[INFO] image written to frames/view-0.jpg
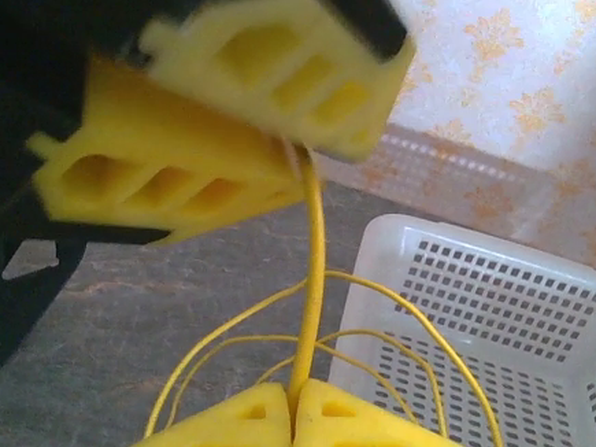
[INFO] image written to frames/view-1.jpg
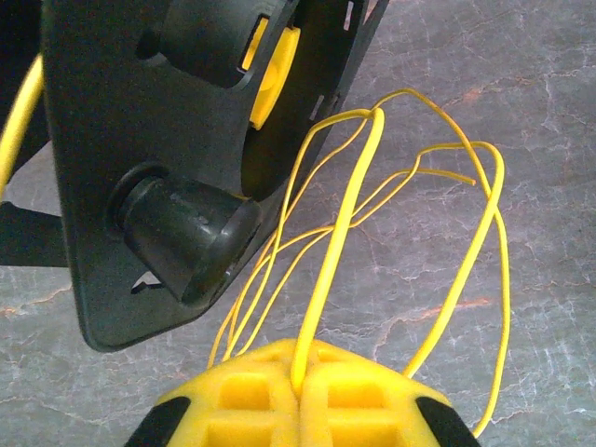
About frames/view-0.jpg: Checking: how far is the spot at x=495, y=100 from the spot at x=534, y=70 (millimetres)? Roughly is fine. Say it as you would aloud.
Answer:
Forty-nine millimetres
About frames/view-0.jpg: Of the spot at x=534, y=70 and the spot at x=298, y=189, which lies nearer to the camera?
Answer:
The spot at x=298, y=189
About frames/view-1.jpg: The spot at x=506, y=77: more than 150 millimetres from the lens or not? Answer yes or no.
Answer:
Yes
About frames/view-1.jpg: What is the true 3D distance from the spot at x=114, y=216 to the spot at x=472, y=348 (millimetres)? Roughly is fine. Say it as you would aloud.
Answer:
Two hundred seventy-four millimetres
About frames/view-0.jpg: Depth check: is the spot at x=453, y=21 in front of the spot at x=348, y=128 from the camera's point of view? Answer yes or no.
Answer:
No
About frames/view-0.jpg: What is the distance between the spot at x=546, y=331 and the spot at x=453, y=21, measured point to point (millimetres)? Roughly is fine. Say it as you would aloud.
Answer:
Three hundred twelve millimetres
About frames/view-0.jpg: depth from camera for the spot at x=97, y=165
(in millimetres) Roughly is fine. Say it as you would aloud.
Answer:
Eighty-one millimetres
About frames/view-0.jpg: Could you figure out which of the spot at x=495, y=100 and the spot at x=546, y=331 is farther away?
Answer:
The spot at x=495, y=100
